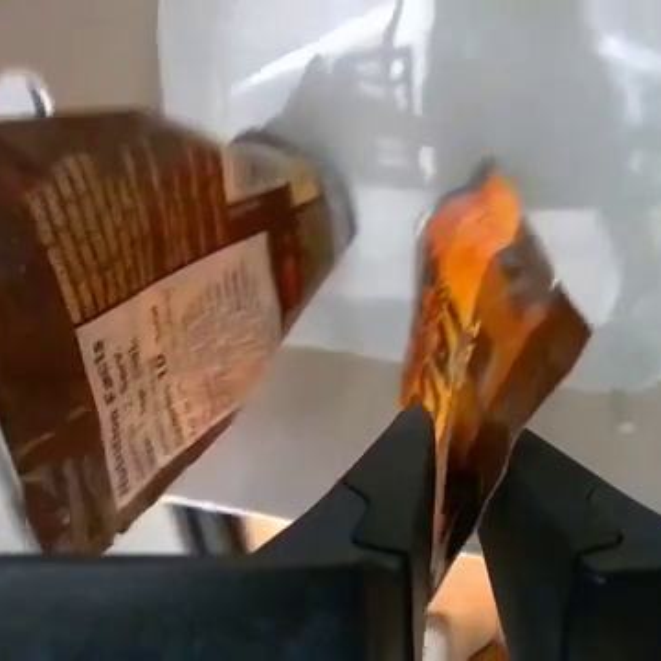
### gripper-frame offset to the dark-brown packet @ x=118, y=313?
left 6.1 centimeters / up 2.3 centimeters / forward 0.6 centimeters

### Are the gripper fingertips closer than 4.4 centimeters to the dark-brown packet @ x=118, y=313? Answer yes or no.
no

